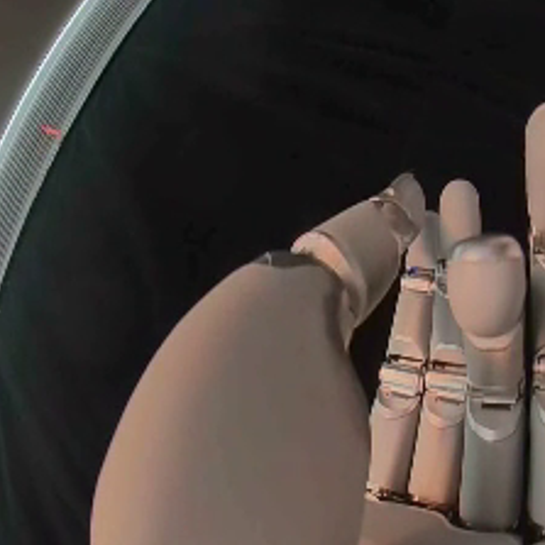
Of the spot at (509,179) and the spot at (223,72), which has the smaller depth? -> The spot at (509,179).
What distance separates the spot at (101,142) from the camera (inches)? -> 46.4 in.
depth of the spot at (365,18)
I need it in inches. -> 35.0 in.
